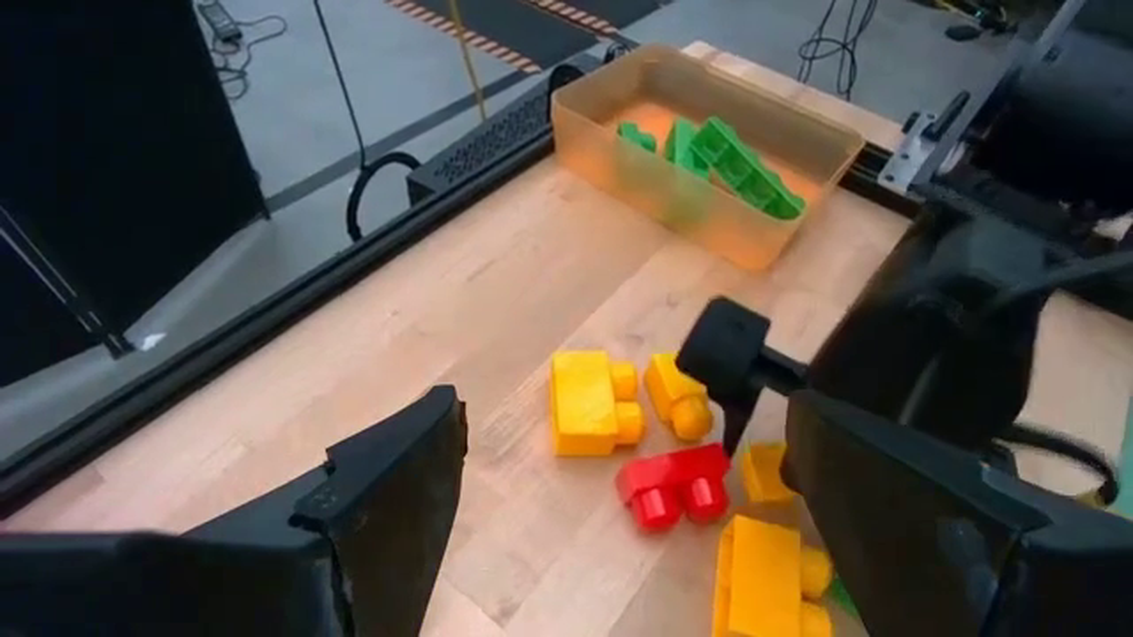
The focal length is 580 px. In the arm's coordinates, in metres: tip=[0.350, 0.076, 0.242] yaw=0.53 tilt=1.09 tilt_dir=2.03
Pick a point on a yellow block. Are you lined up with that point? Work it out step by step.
Yellow block: pixel (595, 409)
Going straight down, the gripper lands: below the image
Gap right in the image ≈ 0.033 m
Gap up in the image ≈ 0.145 m
Image right, in the arm's axes = (cos(yaw), sin(yaw)) = (cos(0.53), sin(0.53)) = (0.863, 0.506)
Image up, in the arm's axes = (-sin(yaw), cos(yaw)) = (-0.506, 0.863)
Move = gap right * image right + gap up * image up = 0.033 * (0.863, 0.506) + 0.145 * (-0.506, 0.863) = (-0.045, 0.142) m
Goal = tip + move = (0.350, 0.076) + (-0.045, 0.142) = (0.305, 0.218) m
Distance to move = sqrt((-0.045)^2 + 0.142^2) = 0.149 m
Lined up (within 0.02 m)? 0.149 >= 0.02, so no
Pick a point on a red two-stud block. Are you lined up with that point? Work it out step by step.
Red two-stud block: pixel (670, 483)
Going straight down, the gripper lands: below the image
Gap right in the image ≈ 0.079 m
Gap up in the image ≈ 0.101 m
Image right, in the arm's axes = (cos(yaw), sin(yaw)) = (cos(0.53), sin(0.53)) = (0.863, 0.506)
Image up, in the arm's axes = (-sin(yaw), cos(yaw)) = (-0.506, 0.863)
Move = gap right * image right + gap up * image up = 0.079 * (0.863, 0.506) + 0.101 * (-0.506, 0.863) = (0.017, 0.127) m
Goal = tip + move = (0.350, 0.076) + (0.017, 0.127) = (0.367, 0.203) m
Distance to move = sqrt(0.017^2 + 0.127^2) = 0.128 m
Lined up (within 0.02 m)? 0.128 >= 0.02, so no
